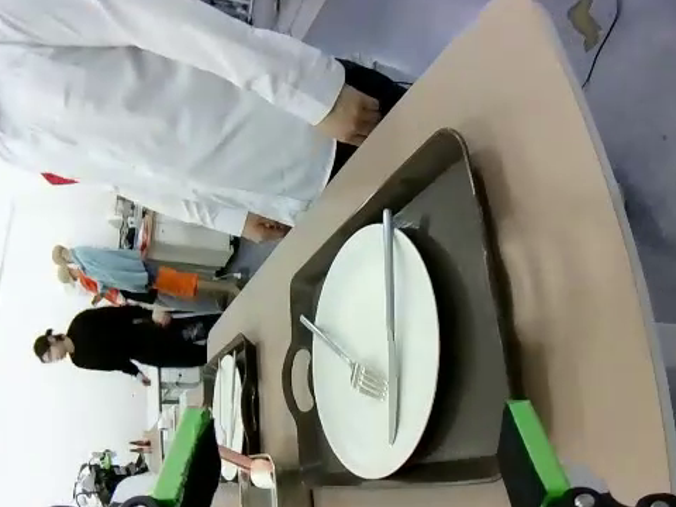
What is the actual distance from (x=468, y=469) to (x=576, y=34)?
1.41m

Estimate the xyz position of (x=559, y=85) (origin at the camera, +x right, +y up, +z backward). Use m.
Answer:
(0.162, 0.127, -0.340)

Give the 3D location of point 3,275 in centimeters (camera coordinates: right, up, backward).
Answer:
(-303.7, -15.3, -393.8)

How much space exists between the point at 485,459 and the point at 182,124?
62.0 centimetres

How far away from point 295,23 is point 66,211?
275.3 cm

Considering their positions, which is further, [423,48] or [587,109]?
[423,48]

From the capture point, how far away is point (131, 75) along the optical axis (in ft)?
2.20

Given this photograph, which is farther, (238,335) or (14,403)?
(14,403)

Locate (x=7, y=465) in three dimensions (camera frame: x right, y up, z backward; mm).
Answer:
(-2823, -1722, -3406)

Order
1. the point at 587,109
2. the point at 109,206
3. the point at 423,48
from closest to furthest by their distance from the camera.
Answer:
the point at 587,109
the point at 423,48
the point at 109,206

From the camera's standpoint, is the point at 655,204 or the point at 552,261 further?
the point at 655,204

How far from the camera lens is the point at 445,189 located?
45.5cm

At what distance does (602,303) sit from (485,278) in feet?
0.36

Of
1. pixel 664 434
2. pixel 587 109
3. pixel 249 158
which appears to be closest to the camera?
pixel 664 434

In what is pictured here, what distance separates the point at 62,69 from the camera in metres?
0.62

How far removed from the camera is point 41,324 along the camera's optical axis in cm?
400.8

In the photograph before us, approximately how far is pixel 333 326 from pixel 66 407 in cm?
425.1

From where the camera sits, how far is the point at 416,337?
445 mm

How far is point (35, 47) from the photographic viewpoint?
1.960 feet

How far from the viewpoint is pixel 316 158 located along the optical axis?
830 mm

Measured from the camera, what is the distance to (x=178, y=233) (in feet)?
13.55

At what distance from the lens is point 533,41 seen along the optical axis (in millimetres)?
369

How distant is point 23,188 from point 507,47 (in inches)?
186.71
